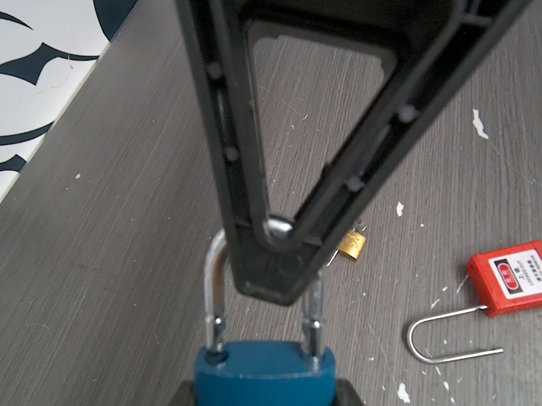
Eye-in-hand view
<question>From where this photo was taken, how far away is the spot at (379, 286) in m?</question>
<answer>approximately 0.259 metres</answer>
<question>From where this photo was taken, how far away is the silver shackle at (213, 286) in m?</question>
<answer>approximately 0.081 metres</answer>
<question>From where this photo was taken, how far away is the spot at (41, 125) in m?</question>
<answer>approximately 0.513 metres</answer>
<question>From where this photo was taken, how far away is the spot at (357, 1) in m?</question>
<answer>approximately 0.060 metres</answer>
